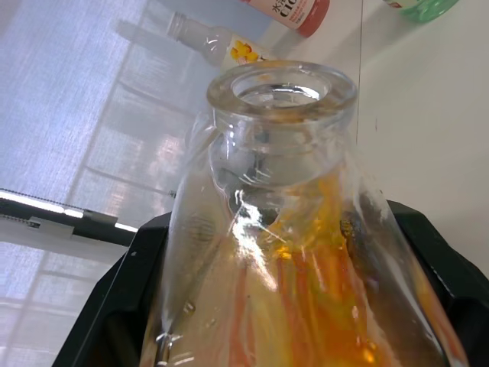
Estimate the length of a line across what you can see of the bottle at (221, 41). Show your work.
Real size ~ 5.9 cm
Endpoints: (210, 63), (228, 29)
Size in pixels = sqrt((228 - 210)**2 + (63 - 29)**2) = 38 px
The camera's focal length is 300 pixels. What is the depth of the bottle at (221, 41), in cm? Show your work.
Depth = focal length * real size / size in pixels = 300 * 5.9 / 38 = 46.6 cm
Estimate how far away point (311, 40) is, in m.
0.443
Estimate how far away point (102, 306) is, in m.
0.061
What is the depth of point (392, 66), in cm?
26.9
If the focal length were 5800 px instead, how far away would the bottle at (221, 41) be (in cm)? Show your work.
Depth = focal length * real size / size in pixels = 5800 * 5.9 / 38 = 900.5 cm
